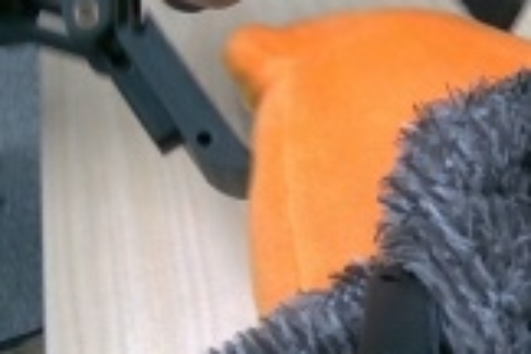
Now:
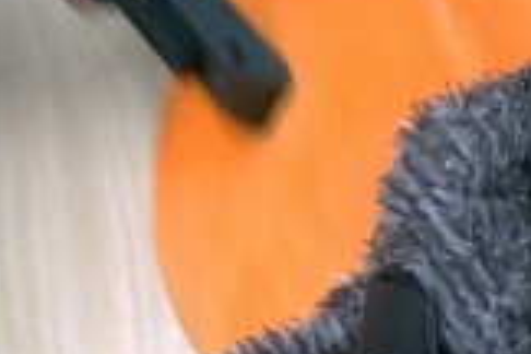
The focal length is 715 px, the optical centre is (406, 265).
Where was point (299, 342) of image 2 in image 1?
moved
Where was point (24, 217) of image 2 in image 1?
[94, 247]
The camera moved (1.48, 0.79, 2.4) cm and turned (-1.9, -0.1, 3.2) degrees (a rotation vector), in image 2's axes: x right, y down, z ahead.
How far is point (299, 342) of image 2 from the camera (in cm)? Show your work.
Same point in image 1: it moved, so can't triangulate
Estimated depth ≈ 9.0 cm
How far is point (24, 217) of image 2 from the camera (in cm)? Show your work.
Same point in image 1: (94, 247)
Lens distortion: small
Corrected for the turn = (94, 247) rotated by (1.9, 0.1, -3.2) degrees = (94, 241)
Parallax in x = 94 − 24 = 70 px
Pixels from centre = 94 − 406 = -312 px
Depth = (focal length × move right − pixels from centre × move ahead) / parallax = (715 × 1.48 − (-312) × 2.4) / 70 = (1058.2 − (-748.8)) / 70 = 1807 / 70 = 25.8 cm
